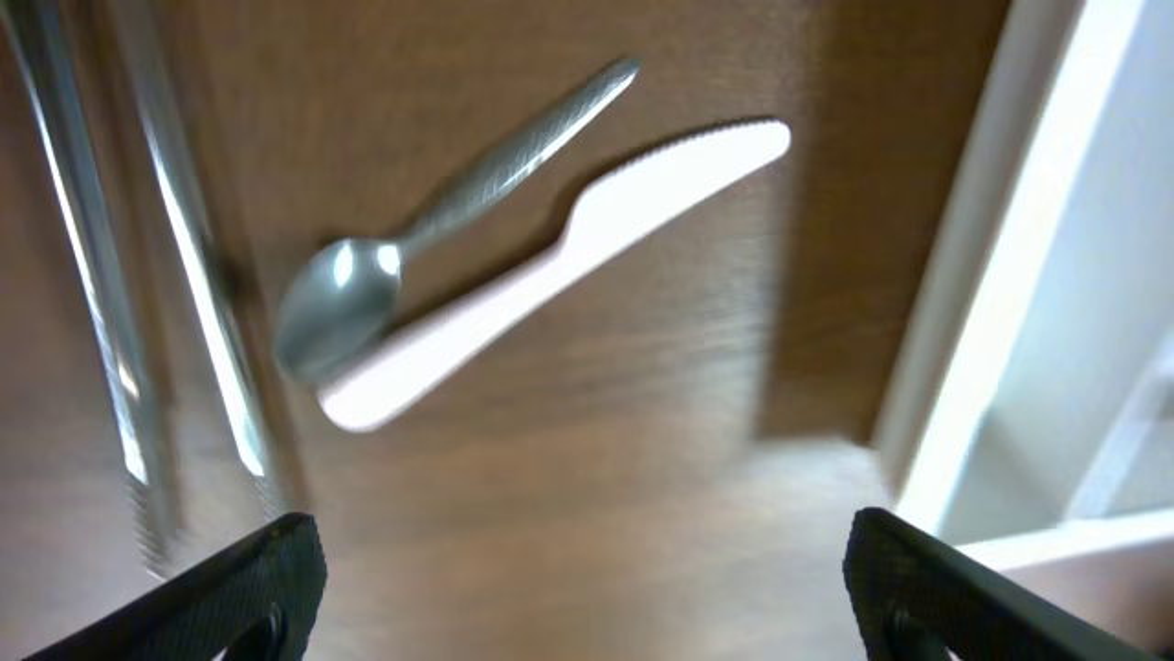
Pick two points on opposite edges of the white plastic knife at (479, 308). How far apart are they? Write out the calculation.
Actual size ~ 16.5 cm
Edges: (327, 412), (757, 121)
Size in pixels = sqrt((757 - 327)**2 + (412 - 121)**2) = 519 px
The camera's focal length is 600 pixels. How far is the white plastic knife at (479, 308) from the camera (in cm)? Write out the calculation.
Depth = focal length * actual size / size in pixels = 600 * 16.5 / 519 = 19.1 cm
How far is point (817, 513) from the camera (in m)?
0.277
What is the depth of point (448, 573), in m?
0.245
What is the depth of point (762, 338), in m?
0.224
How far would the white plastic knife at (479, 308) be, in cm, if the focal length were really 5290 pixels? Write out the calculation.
Depth = focal length * actual size / size in pixels = 5290 * 16.5 / 519 = 168.2 cm
